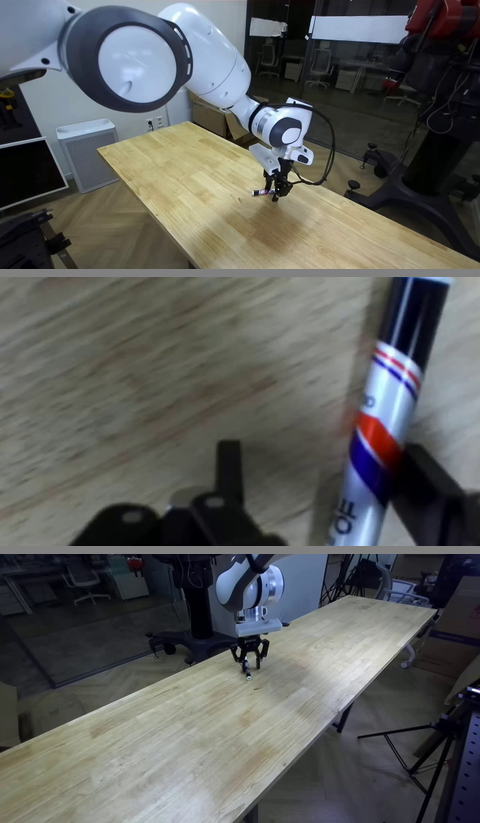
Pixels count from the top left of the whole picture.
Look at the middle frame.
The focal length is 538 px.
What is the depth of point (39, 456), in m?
0.168
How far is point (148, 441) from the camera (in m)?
0.168
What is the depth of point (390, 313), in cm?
15.3
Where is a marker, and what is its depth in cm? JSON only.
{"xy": [384, 402], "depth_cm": 15.6}
